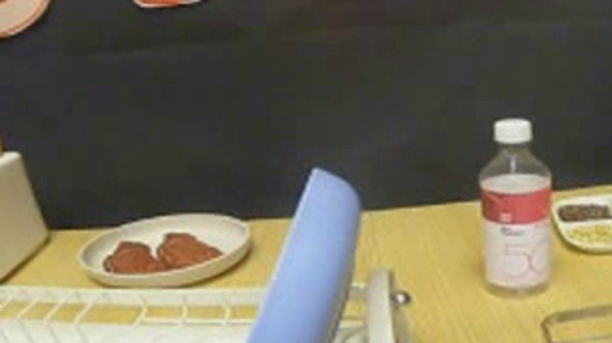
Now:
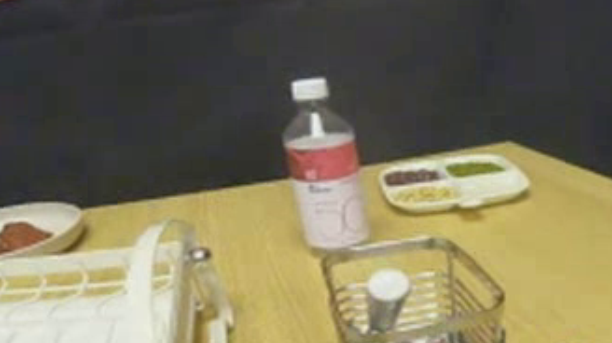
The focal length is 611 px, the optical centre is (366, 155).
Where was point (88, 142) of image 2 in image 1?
[257, 153]
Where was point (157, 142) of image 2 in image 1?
[328, 157]
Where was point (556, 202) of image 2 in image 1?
out of view
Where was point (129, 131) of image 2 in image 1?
[300, 144]
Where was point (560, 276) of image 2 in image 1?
out of view
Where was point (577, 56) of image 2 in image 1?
out of view
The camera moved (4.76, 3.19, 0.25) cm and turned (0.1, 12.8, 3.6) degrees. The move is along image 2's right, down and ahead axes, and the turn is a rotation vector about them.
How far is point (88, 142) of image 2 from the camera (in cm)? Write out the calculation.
Match in image 1: (257, 153)
Lens distortion: too large to triangulate
Depth: about 75.0 cm
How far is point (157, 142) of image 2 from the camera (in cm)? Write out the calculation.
Match in image 1: (328, 157)
Lens distortion: too large to triangulate
Depth: about 77.2 cm
